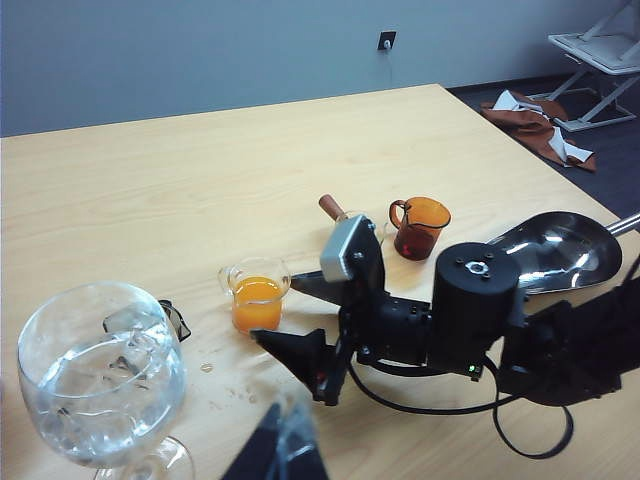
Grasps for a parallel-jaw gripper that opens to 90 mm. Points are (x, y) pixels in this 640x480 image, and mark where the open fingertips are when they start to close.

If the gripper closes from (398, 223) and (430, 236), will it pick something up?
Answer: No

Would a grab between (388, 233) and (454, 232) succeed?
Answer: Yes

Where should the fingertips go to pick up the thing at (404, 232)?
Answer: [[381, 217], [448, 243]]

